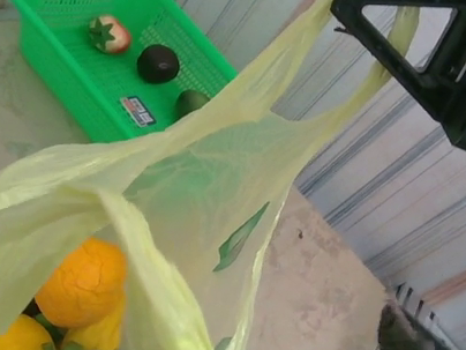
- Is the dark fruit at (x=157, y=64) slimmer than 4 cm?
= no
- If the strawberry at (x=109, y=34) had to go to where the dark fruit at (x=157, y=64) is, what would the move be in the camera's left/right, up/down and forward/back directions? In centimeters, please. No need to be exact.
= 7 to the right / 4 down / 2 forward
